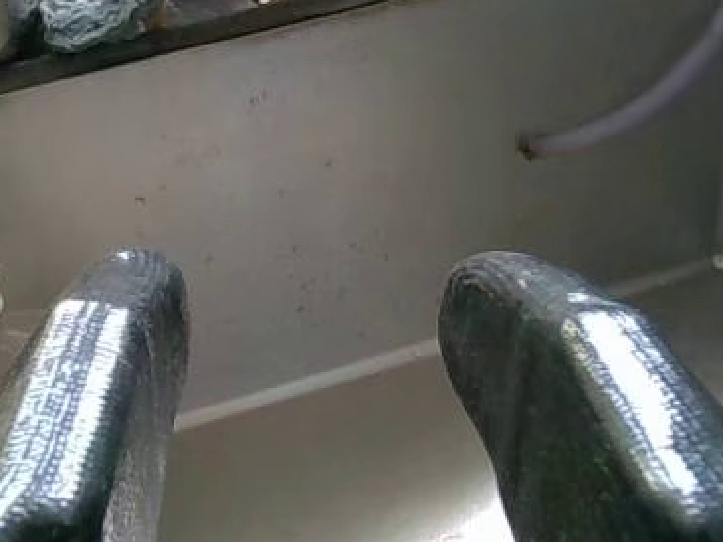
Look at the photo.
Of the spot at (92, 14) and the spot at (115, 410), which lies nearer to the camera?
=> Going with the spot at (115, 410).
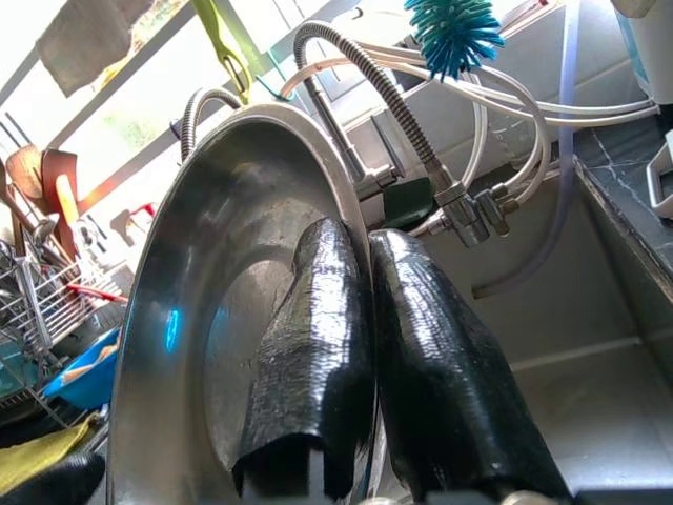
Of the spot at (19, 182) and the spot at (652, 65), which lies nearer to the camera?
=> Going with the spot at (652, 65).
